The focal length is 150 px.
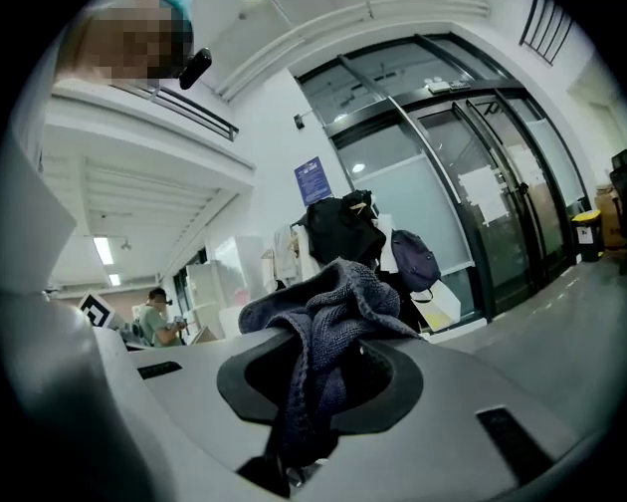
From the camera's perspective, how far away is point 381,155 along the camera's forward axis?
1.466 m

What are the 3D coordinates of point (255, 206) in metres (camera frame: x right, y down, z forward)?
(-0.725, -0.547, 1.773)

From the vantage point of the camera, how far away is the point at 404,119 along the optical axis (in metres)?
1.209

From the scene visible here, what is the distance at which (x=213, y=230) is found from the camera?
2.249 m

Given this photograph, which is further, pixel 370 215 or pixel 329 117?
pixel 329 117

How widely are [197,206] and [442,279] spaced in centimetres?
348.5

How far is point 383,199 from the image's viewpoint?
4.672 ft

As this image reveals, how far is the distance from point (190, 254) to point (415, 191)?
431.0 centimetres

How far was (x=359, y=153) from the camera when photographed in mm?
1585

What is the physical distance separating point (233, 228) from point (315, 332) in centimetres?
223.8

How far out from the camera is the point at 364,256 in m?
0.834

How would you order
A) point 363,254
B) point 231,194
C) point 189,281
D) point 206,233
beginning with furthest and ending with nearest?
point 206,233 → point 231,194 → point 189,281 → point 363,254

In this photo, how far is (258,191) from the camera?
1752 mm

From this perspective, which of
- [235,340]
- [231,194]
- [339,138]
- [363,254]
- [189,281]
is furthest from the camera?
[231,194]

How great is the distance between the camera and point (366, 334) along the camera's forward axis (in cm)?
8.3

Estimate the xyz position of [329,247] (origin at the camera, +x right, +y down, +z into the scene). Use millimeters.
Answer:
(97, -21, 886)

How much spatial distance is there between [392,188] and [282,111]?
1.796 meters

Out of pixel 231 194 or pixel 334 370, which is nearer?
pixel 334 370

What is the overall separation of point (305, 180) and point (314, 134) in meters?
0.556

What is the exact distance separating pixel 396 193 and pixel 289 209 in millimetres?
1124

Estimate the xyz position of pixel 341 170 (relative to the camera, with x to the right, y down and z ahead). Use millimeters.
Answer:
(253, -731, 1260)

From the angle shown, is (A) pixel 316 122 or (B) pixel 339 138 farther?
(B) pixel 339 138

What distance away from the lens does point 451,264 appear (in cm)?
112.1
